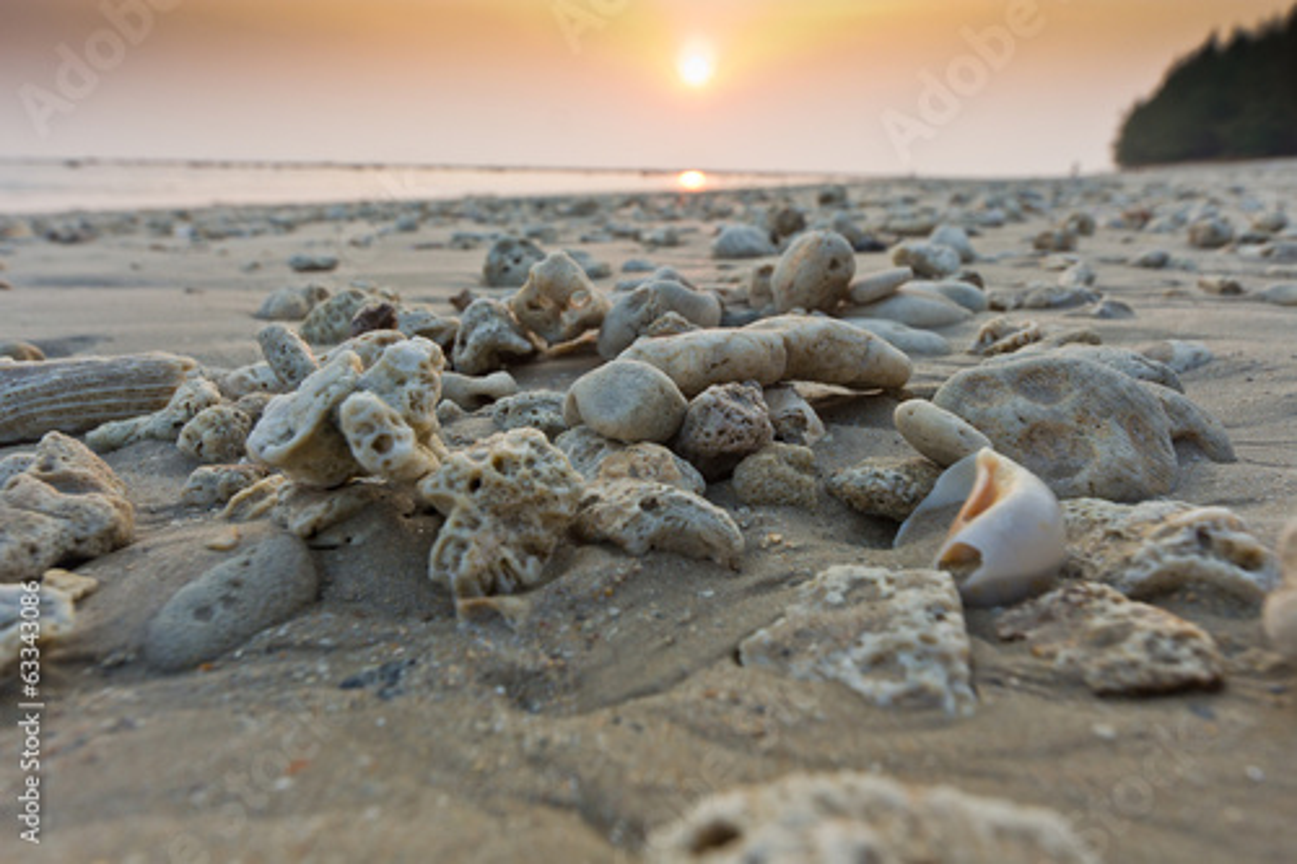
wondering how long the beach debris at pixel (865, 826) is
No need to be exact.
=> 0.07 metres
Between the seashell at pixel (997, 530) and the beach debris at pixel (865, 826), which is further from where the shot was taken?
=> the seashell
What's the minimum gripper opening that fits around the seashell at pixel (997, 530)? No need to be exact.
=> 0.04 metres
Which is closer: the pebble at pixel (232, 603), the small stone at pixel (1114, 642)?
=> the small stone
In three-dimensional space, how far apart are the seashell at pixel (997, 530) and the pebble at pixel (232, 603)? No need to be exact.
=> 0.21 metres
